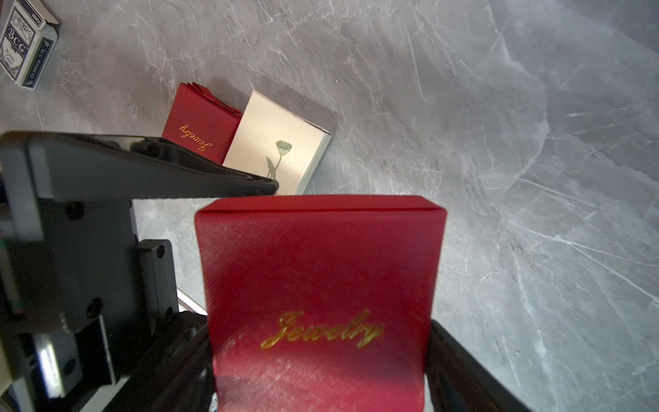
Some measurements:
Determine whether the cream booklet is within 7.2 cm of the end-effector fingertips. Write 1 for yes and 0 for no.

0

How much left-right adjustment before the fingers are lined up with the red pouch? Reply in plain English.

For the fingers to line up with the red pouch, the hand should shift 13.3 cm left.

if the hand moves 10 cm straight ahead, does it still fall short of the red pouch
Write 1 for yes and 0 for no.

1

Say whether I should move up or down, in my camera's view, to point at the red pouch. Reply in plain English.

In the wrist camera image, pointing straight at the red pouch requires the gripper to move up.

